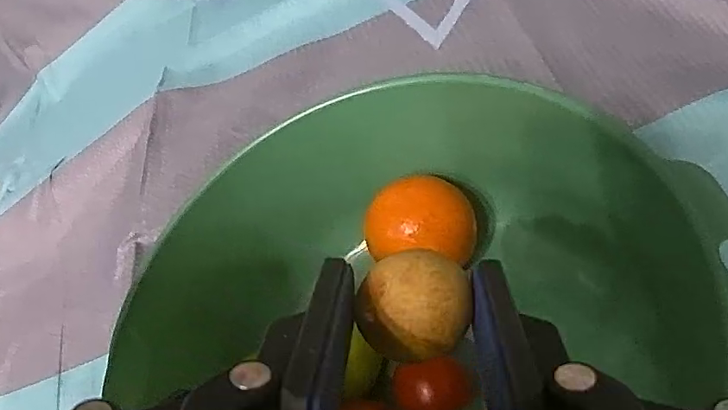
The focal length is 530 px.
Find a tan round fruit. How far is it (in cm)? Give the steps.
Pixel: (412, 297)
Edge pixels: (414, 249), (414, 361)
Apparent span = 361 − 249 = 112 px
Physical span ≈ 2.5 cm
Distance from the camera = focal length × physical span ÷ apparent span = 530 × 2.5 ÷ 112 = 11.8 cm
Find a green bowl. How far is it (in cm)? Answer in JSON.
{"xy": [618, 242], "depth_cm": 17.2}
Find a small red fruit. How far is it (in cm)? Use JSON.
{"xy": [431, 391], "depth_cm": 17.4}
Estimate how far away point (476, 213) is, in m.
0.218
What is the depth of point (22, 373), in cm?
28.5
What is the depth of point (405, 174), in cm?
21.8
